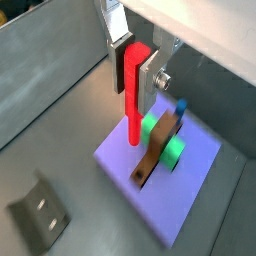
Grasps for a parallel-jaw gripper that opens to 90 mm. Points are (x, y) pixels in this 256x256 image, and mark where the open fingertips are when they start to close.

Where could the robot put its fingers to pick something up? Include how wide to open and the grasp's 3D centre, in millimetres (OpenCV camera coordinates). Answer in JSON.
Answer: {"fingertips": [[148, 131], [187, 148]], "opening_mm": 88, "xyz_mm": [94, 20, 346]}

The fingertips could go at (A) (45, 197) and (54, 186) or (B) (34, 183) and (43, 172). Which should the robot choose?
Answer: A

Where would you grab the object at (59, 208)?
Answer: [[48, 203], [59, 190]]

